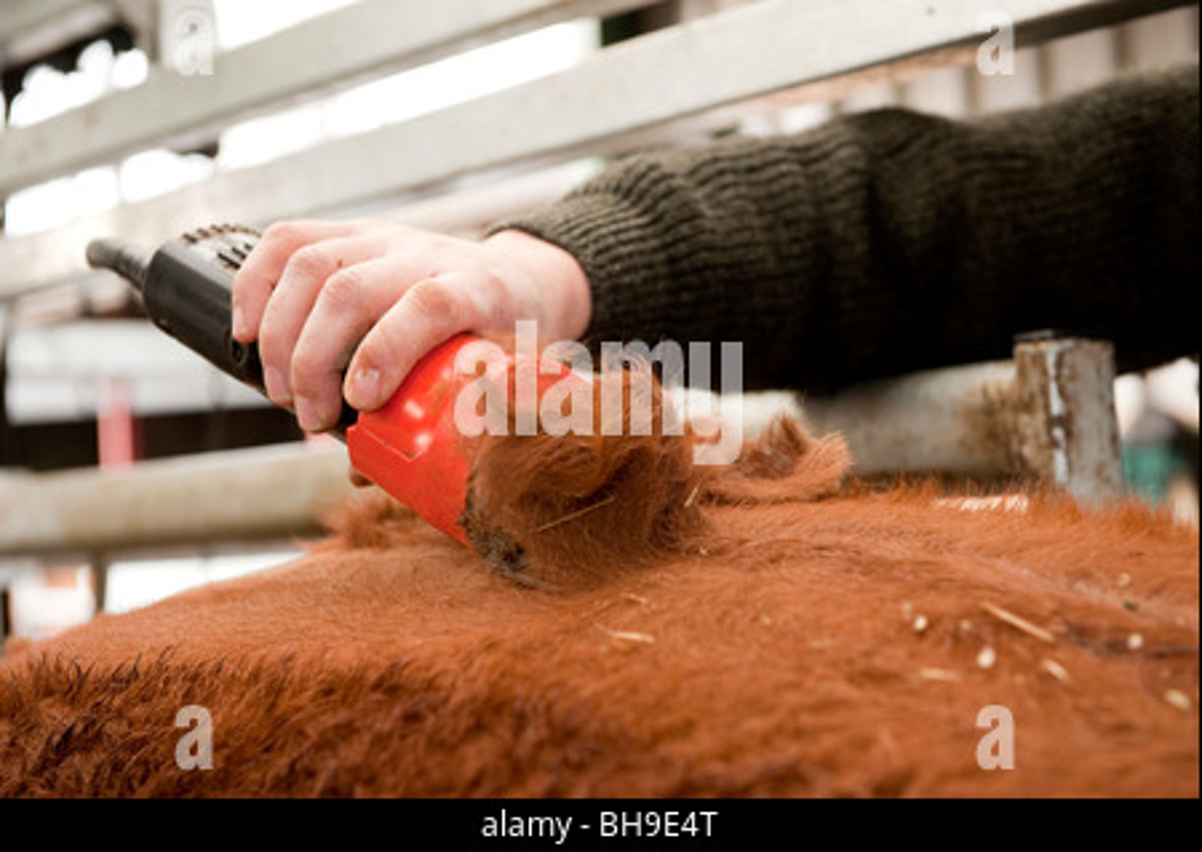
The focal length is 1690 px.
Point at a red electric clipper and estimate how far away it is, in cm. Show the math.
Location: (372, 436)
Endpoints: (94, 241), (466, 482)
Apparent span = √((466 − 94)² + (482 − 241)²) = 443 px
Physical span ≈ 24.0 cm
Depth = focal length × physical span ÷ apparent span = 1690 × 24.0 ÷ 443 = 91.6 cm
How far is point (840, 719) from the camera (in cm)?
67.8
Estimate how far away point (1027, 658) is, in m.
0.690
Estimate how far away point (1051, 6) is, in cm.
125.7
